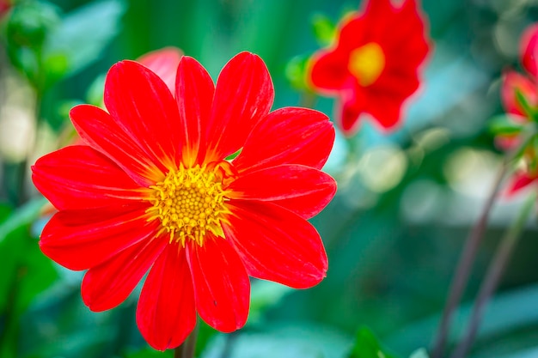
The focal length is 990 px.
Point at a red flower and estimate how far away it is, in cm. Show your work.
Position in the image: (189, 194)
Edge pixels: (42, 248), (331, 145)
Apparent size = √((331 − 42)² + (248 − 145)²) = 307 px
Actual size ≈ 7.6 cm
Depth = focal length × actual size / apparent size = 990 × 7.6 / 307 = 24.5 cm
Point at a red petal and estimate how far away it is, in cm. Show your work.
Position in the image: (94, 234)
Edge pixels: (40, 246), (155, 221)
Apparent size = √((155 − 40)² + (246 − 221)²) = 118 px
Actual size ≈ 2.9 cm
Depth = focal length × actual size / apparent size = 990 × 2.9 / 118 = 24.3 cm
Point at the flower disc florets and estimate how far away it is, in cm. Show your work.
Position in the image: (189, 203)
Edge pixels: (170, 242), (209, 169)
Apparent size = √((209 − 170)² + (242 − 169)²) = 83 px
Actual size ≈ 2.1 cm
Depth = focal length × actual size / apparent size = 990 × 2.1 / 83 = 25.0 cm
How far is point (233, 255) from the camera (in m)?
0.25
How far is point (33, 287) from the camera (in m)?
0.35
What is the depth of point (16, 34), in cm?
34.3
